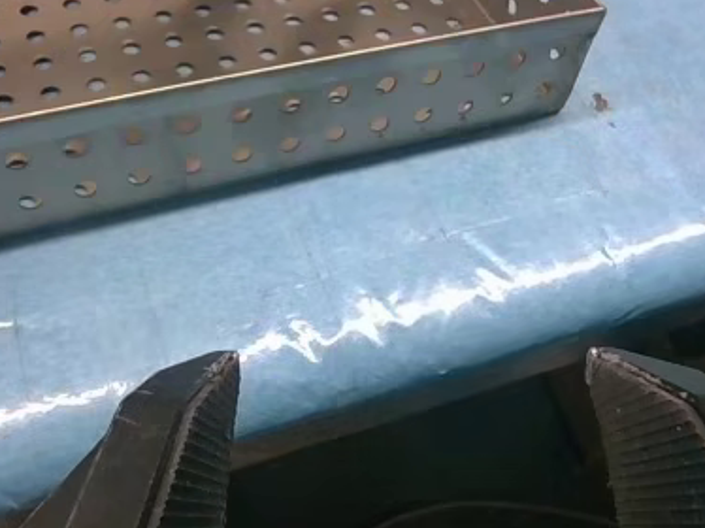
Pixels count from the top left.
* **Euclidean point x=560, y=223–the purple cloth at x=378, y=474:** Not in the image.
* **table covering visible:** Y.
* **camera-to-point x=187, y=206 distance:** 22.9 centimeters.
